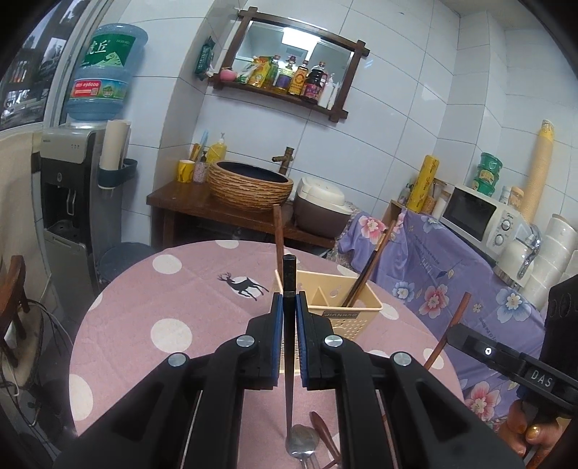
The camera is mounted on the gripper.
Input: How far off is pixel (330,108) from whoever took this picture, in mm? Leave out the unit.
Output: 1018
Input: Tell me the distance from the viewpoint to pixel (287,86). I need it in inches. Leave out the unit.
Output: 36.5
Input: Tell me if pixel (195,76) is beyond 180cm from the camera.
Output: no
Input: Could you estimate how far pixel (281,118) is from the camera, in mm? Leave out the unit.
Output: 1074
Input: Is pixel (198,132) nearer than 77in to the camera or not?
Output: yes
